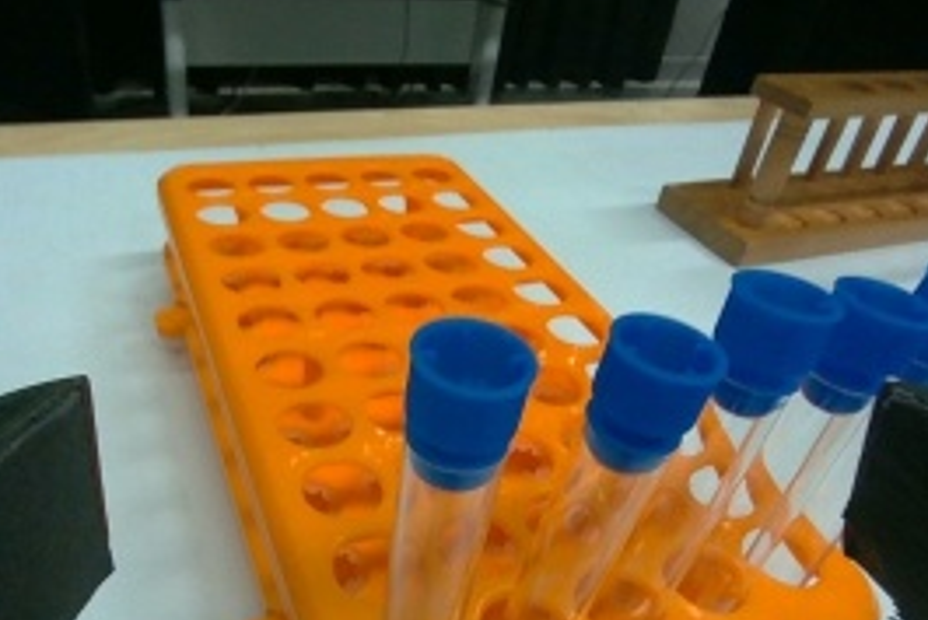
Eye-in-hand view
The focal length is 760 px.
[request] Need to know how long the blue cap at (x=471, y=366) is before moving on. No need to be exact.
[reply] At full length, the blue cap at (x=471, y=366) measures close to 2 cm.
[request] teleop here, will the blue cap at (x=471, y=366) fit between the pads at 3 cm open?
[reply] Yes
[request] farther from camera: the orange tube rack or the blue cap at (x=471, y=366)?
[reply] Of the orange tube rack and the blue cap at (x=471, y=366), the camera is farther from the orange tube rack.
